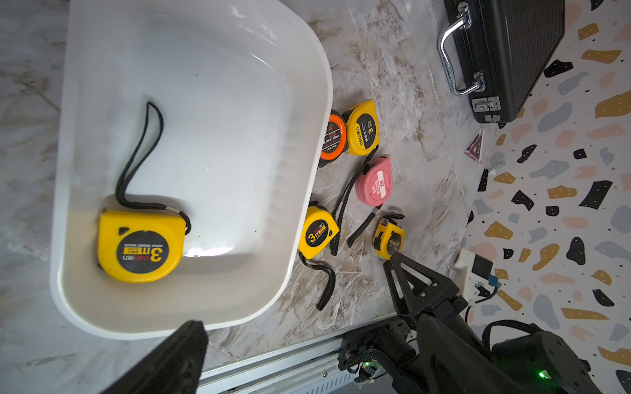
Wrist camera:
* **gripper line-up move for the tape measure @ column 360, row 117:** Right by 2 inches, up by 2 inches.
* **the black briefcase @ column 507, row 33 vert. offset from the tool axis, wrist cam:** Up by 6 inches.
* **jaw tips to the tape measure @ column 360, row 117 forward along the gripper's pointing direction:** 9 inches.
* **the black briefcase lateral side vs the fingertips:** Right.
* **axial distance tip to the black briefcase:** 12 inches.
